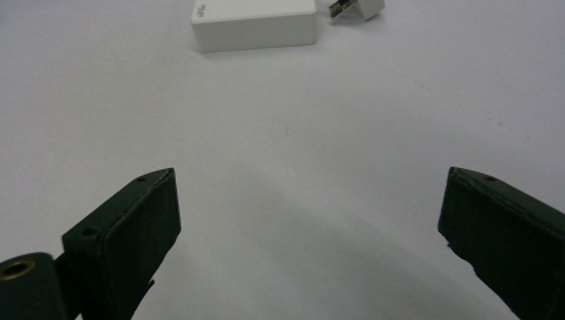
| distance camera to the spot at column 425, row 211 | 5.4 inches. |
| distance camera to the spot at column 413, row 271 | 4.8 inches. |
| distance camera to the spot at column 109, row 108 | 7.4 inches. |
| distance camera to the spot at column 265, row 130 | 6.7 inches. |
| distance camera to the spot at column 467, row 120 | 6.5 inches. |
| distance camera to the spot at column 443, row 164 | 5.9 inches. |
